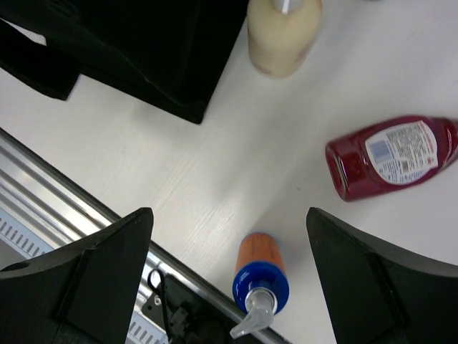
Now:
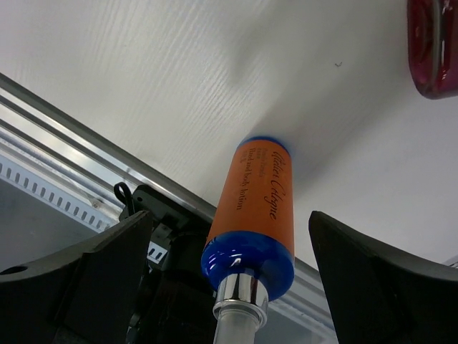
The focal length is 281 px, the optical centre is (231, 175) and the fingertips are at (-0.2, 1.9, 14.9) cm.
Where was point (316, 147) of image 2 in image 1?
[294, 240]
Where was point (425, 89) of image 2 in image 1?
[344, 198]
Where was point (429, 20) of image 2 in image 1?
[336, 166]
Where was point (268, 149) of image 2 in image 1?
[263, 237]
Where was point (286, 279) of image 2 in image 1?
[286, 293]
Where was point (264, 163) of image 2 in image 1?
[263, 241]
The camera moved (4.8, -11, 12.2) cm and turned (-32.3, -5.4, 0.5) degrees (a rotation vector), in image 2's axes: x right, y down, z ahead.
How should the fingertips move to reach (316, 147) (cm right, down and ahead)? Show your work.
Same point in image 1: (294, 240)
Lens distortion: small
Corrected for the turn = (294, 240) rotated by (32.3, 5.4, -0.5) degrees = (326, 75)
Shift in y = 75 - 147 = -72 px
Pixels from centre = 75 - 175 = -100 px
Depth = (focal length * move down - pixels from centre * move ahead) / shift = (281 * (-11) - (-100) * 12.2) / (-72) = (-3091 - (-1220)) / (-72) = -1871 / (-72) = 26.0 cm
Right of the camera = (x - centre x) * depth / focal length = (316 - 231) * 26.0 / 281 = 7.9 cm
Down from the camera = (y - centre y) * depth / focal length = (147 - 175) * 26.0 / 281 = -2.6 cm
From the fingertips = (right, down, depth) - fingertips = (7.9, -2.6, 26.0) - (-0.2, 1.9, 14.9) = (8.1, -4.5, 11.1) cm
Between the fingers? no
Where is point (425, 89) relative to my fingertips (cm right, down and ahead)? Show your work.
Same point in image 1: (344, 198)
Lens distortion: small
Corrected for the turn = (344, 198) rotated by (32.3, 5.4, -0.5) degrees = (393, 23)
Shift in y = 23 - 89 = -66 px
Pixels from centre = 23 - 175 = -152 px
Depth = (focal length * move down - pixels from centre * move ahead) / shift = (281 * (-11) - (-152) * 12.2) / (-66) = (-3091 - (-1854.4)) / (-66) = -1236.6 / (-66) = 18.7 cm
Right of the camera = (x - centre x) * depth / focal length = (425 - 231) * 18.7 / 281 = 12.9 cm
Down from the camera = (y - centre y) * depth / focal length = (89 - 175) * 18.7 / 281 = -5.7 cm
From the fingertips = (right, down, depth) - fingertips = (12.9, -5.7, 18.7) - (-0.2, 1.9, 14.9) = (13.1, -7.6, 3.8) cm
Between the fingers? no
